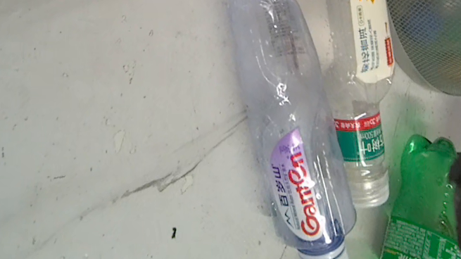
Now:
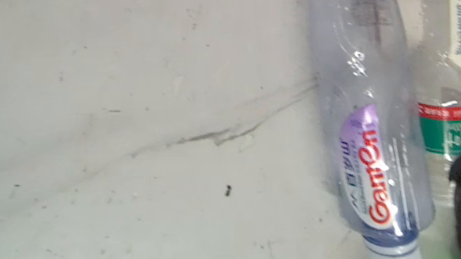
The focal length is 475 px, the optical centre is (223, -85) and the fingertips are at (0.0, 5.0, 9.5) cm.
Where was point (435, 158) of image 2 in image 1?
[353, 166]
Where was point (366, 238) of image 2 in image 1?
[300, 251]
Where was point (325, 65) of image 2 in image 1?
[253, 97]
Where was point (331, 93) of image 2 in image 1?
[260, 123]
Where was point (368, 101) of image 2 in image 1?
[293, 126]
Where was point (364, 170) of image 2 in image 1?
[294, 190]
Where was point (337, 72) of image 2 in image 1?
[264, 103]
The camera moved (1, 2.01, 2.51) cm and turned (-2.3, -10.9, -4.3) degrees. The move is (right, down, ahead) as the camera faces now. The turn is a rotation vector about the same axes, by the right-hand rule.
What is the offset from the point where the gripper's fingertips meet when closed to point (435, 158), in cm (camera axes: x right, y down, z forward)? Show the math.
Match in image 1: (353, 166)
Lens distortion: small, but non-square pixels can throw off triangulation
Depth by eye ≈ 29.3 cm
Right of the camera ≈ 13.1 cm
Down from the camera ≈ 14.0 cm
From the fingertips = (right, down, depth) − fingertips = (13.1, 14.0, 29.3) − (0.0, 5.0, 9.5) = (13.1, 9.0, 19.8) cm
Between the fingers? no
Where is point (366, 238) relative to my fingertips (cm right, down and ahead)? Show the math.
Match in image 1: (300, 251)
Lens distortion: small
Without the rotation = (300, 251) rotated by (2.3, 10.9, 4.3) degrees = (367, 246)
Parallax in y = 246 − 238 = 8 px, too small to triangulate
Depth by eye ≈ 27.9 cm
Right of the camera ≈ 8.4 cm
Down from the camera ≈ 17.8 cm
From the fingertips = (right, down, depth) − fingertips = (8.4, 17.8, 27.9) − (0.0, 5.0, 9.5) = (8.4, 12.8, 18.4) cm
Between the fingers? no
